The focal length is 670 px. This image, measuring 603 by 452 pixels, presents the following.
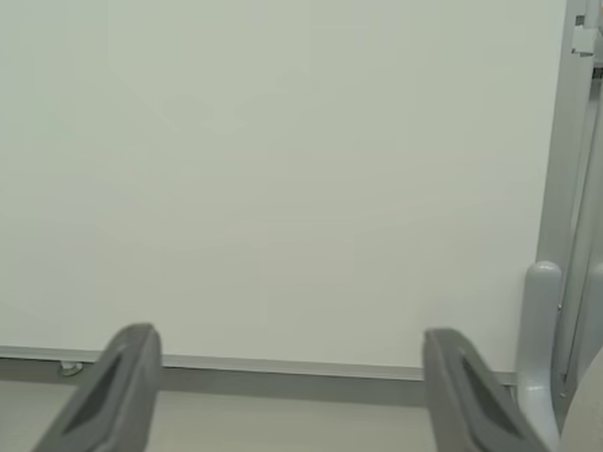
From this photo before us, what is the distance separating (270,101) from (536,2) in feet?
0.955

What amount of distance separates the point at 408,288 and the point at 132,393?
2.520ft

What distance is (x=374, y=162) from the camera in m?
0.795

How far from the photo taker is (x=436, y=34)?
736 millimetres

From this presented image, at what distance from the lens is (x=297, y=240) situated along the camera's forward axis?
0.847 m

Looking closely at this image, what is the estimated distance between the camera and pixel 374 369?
0.895 m

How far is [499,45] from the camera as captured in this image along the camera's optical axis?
72.9 cm

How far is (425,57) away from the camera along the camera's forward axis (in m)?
0.746

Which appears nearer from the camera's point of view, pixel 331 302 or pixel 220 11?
pixel 220 11

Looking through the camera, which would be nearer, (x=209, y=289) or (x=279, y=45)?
(x=279, y=45)

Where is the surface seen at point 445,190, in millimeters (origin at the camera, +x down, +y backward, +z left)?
(-39, -793, -167)

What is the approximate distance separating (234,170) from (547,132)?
1.172 feet

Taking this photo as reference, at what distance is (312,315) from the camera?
0.881 meters

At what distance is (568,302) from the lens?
0.812 meters

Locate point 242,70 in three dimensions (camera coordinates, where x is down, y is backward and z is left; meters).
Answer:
(-0.172, -0.784, 0.067)

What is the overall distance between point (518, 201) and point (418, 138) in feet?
0.449

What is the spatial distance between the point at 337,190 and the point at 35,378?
61.9cm

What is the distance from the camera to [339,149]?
0.796 metres

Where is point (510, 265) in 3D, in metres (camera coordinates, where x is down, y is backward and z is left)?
(0.048, -0.810, -0.252)

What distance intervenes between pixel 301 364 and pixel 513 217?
0.341 metres
